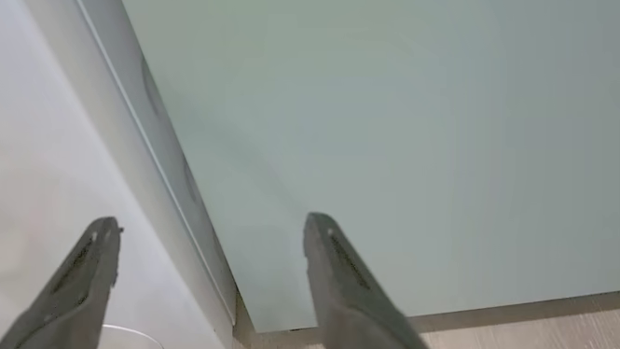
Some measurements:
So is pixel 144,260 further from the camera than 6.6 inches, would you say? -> yes
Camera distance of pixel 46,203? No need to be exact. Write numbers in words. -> ten inches
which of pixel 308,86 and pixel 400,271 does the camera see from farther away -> pixel 400,271
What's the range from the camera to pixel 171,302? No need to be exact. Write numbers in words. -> fourteen inches
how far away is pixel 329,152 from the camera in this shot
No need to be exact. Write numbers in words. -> ten inches
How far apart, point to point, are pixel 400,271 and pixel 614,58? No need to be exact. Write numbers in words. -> eight inches
